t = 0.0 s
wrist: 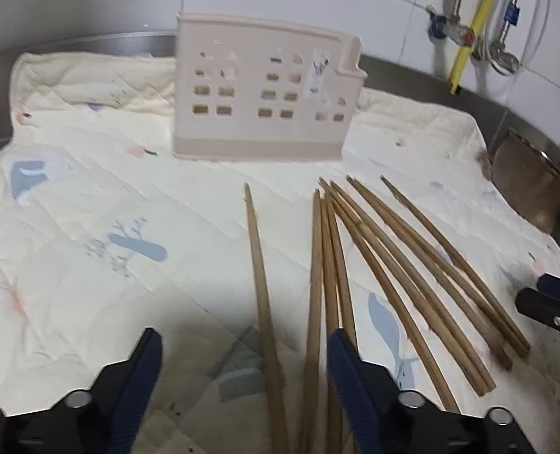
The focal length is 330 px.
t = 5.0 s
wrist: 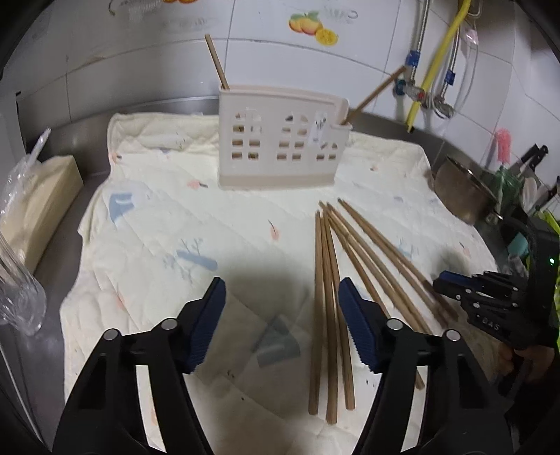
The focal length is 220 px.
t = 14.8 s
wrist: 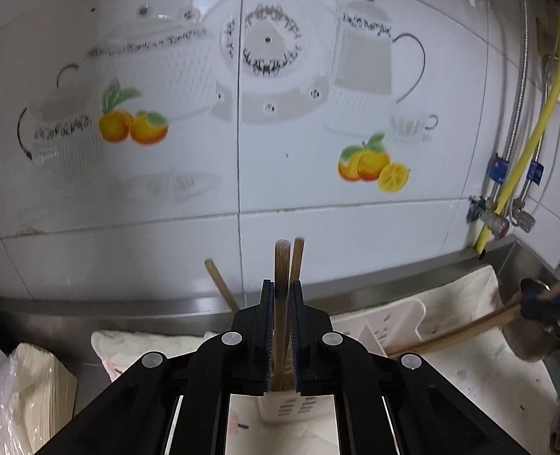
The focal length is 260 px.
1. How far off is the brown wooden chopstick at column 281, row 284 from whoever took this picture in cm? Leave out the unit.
12.3
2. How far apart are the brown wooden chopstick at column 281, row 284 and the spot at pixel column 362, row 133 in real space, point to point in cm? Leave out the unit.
18.5
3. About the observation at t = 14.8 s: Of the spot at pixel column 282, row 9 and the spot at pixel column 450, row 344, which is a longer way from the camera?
spot at pixel column 450, row 344
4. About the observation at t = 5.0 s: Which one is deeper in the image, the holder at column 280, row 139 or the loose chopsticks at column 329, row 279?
holder
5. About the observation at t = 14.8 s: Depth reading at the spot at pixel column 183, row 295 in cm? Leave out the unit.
28.9
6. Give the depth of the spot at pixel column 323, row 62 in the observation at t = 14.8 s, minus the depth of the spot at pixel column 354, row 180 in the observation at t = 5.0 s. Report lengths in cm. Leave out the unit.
-19.7
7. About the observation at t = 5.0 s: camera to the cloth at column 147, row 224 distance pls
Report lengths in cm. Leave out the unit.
22.8
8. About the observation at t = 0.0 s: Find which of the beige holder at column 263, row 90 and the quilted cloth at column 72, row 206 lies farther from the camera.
beige holder
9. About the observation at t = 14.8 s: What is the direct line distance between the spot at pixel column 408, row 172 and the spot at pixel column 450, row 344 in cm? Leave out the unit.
20.3
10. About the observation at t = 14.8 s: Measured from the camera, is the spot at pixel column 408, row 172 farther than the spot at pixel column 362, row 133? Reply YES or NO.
YES
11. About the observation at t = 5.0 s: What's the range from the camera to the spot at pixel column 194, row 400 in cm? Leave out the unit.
11.3
